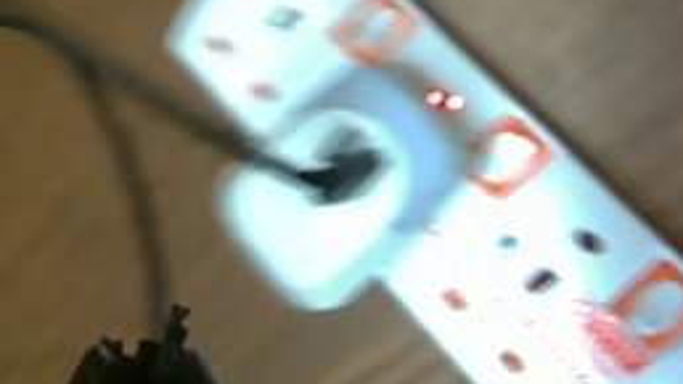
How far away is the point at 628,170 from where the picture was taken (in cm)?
27.6

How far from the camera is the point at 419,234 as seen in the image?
0.246 metres

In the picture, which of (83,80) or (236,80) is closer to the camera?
(236,80)

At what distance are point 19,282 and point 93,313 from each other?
4.0cm

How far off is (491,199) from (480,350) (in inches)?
1.76

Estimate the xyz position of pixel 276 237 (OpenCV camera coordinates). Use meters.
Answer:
(-0.020, 0.013, 0.260)

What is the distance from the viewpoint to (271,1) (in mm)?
279

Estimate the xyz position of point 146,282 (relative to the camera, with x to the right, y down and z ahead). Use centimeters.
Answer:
(-7.6, 3.5, 33.5)

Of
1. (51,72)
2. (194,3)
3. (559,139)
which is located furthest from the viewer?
(51,72)

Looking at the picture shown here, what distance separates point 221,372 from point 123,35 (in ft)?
0.437

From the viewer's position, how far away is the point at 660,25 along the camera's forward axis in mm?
268

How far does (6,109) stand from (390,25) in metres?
0.177

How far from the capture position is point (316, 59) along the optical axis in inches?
10.86

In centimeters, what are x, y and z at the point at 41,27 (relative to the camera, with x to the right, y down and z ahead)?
(-12.4, -6.7, 33.9)

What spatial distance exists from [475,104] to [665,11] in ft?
0.196

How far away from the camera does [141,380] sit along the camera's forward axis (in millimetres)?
82

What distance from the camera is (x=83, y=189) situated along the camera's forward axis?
34.1cm

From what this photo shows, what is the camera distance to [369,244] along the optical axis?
246 millimetres

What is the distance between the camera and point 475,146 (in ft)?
0.862

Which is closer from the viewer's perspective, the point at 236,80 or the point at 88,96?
the point at 236,80

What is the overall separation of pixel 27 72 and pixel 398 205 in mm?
187

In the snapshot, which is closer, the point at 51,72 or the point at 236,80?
the point at 236,80

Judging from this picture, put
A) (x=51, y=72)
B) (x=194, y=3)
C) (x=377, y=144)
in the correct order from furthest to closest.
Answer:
(x=51, y=72), (x=194, y=3), (x=377, y=144)
